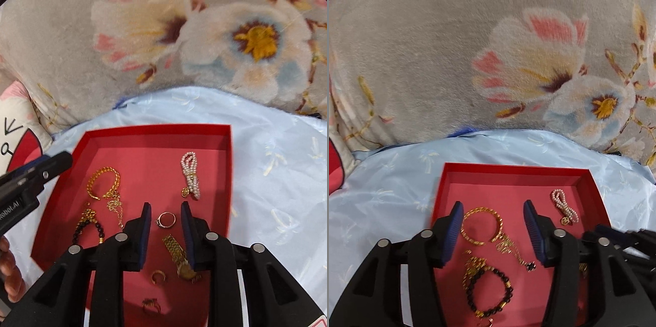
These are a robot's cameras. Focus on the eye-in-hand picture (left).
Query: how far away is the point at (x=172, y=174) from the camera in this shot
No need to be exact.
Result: Somewhere near 21 cm.
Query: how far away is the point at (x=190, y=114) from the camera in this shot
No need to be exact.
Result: Somewhere near 24 cm.
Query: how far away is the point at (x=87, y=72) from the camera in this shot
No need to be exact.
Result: Somewhere near 25 cm.
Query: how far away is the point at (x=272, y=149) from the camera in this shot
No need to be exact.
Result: Somewhere near 18 cm.
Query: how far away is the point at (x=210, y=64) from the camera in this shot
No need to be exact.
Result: Somewhere near 20 cm.
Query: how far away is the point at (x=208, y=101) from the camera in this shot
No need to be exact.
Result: Somewhere near 23 cm.
